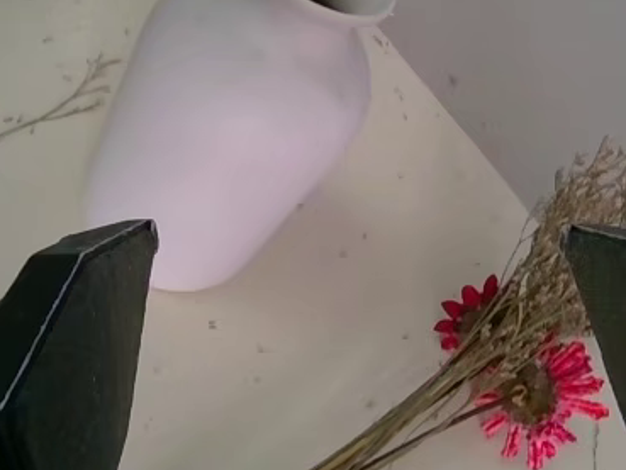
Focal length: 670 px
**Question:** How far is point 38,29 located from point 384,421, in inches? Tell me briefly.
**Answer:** The straight-line distance between point 38,29 and point 384,421 is 8.9 in.

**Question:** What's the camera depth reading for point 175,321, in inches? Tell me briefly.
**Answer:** The photo places point 175,321 at a depth of 10.3 in.

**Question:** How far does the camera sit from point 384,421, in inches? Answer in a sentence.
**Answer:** In this image, the depth of point 384,421 is roughly 10.5 in.

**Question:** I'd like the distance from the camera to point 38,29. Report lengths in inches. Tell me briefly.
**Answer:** The distance from the camera to point 38,29 is 11.7 in.

